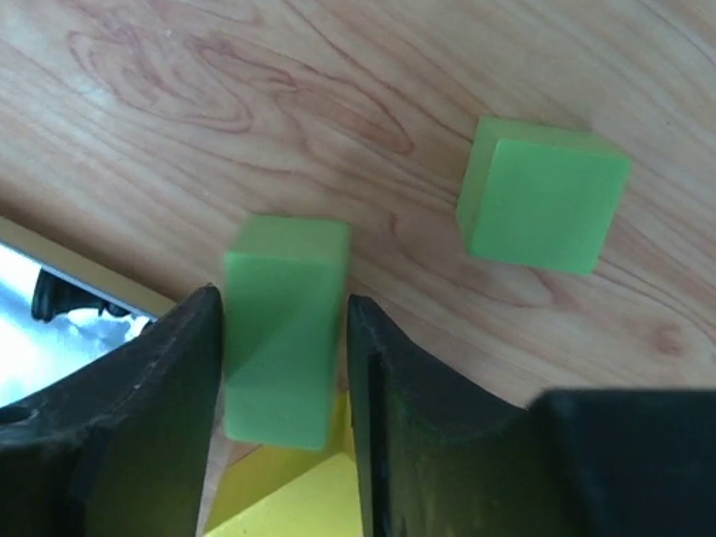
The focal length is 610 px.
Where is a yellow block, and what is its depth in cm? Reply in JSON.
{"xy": [284, 517], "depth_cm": 15.3}
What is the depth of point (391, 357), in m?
0.097
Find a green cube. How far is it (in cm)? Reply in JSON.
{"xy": [549, 172], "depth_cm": 11.4}
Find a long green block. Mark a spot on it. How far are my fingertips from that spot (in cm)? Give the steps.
Where the fingertips would meet: at (281, 303), depth ≈ 14.9 cm
Long green block: at (289, 255), depth ≈ 12.9 cm
Forward = object depth - fingertip depth = 12.9 - 14.9 = -2.0 cm
Right of the fingertips ≈ 0.2 cm
Down from the fingertips ≈ -1.3 cm
Distance = √(forward² + right² + down²) = √((-2.0)² + 0.2² + (-1.3)²) = 2.4 cm
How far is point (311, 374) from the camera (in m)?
0.135
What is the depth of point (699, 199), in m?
0.136
